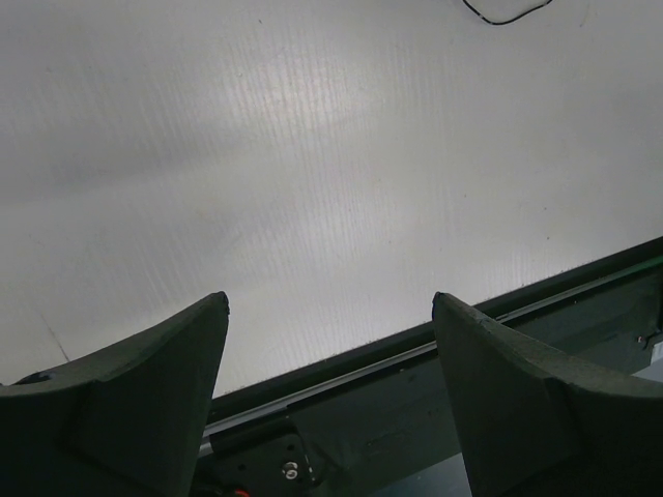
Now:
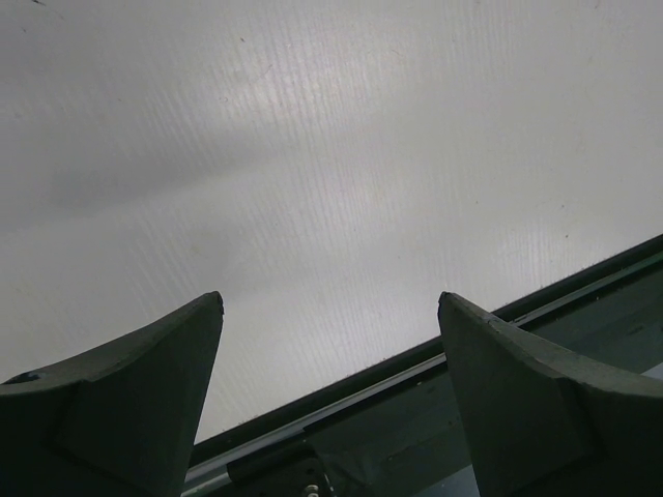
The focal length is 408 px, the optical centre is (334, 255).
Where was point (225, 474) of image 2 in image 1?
[207, 444]
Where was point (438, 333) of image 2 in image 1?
[425, 321]
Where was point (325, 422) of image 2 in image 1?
[309, 401]
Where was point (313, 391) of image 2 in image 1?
[299, 368]
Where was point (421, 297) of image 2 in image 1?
[408, 283]
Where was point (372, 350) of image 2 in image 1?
[359, 332]
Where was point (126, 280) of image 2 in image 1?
[131, 237]
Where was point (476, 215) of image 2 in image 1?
[464, 208]
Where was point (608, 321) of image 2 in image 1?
[585, 326]
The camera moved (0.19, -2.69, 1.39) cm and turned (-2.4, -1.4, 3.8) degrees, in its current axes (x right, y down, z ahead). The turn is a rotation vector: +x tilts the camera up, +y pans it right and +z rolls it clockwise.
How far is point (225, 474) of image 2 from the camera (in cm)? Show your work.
Match in image 1: (207, 444)
Lens distortion: small
Without the rotation = (207, 444) rotated by (2.4, 1.4, -3.8) degrees = (232, 430)
Parallax in y = 430 − 474 = -44 px
Pixels from centre = 430 − 255 = 175 px
Depth = (focal length × move down − pixels from centre × move ahead) ÷ parallax = (408 × (-2.69) − 175 × 1.39) ÷ (-44) = (-1097.52 − 243.25) ÷ (-44) = -1340.77 ÷ (-44) = 30.5 cm
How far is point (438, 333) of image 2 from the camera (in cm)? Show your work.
Match in image 1: (425, 321)
Lens distortion: small
Without the rotation = (425, 321) rotated by (2.4, 1.4, -3.8) degrees = (439, 297)
Parallax in y = 297 − 333 = -36 px
Pixels from centre = 297 − 255 = 42 px
Depth = (focal length × move down − pixels from centre × move ahead) ÷ parallax = (408 × (-2.69) − 42 × 1.39) ÷ (-36) = (-1097.52 − 58.38) ÷ (-36) = -1155.9 ÷ (-36) = 32.1 cm
